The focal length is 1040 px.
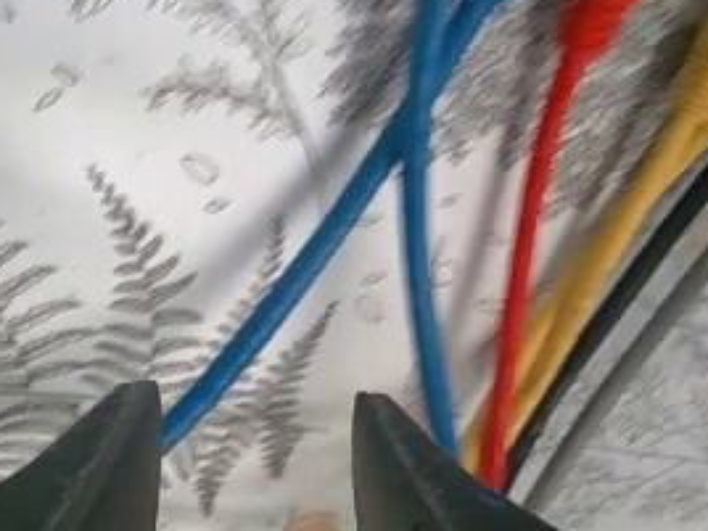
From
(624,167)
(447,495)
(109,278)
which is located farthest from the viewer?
(624,167)

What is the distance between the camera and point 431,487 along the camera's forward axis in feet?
0.340

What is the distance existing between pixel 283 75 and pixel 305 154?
0.060 feet

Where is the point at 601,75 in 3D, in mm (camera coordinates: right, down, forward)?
(56, -44, 244)

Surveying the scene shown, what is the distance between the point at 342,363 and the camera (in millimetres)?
245

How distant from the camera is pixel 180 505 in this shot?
24.0cm

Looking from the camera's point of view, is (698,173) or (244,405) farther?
(698,173)

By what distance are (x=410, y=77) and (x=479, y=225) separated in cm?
5.2

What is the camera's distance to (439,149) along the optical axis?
9.05 inches

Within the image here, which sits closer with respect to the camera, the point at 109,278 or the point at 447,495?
the point at 447,495

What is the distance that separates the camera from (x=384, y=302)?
0.243m

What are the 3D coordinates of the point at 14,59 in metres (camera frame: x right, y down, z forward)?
(-0.058, -0.035, 0.173)

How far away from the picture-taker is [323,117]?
0.210 m

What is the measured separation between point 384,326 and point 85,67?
3.90 inches

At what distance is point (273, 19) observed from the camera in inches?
7.66

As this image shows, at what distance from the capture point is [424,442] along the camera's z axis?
0.120m

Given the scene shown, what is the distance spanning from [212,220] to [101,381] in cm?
4.1

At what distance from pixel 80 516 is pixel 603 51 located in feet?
0.539

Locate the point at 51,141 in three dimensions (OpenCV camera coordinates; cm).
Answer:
(-5.4, -2.2, 18.3)

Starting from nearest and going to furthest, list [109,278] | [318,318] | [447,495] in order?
[447,495], [109,278], [318,318]

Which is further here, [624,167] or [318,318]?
[624,167]

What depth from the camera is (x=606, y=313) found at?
275 mm
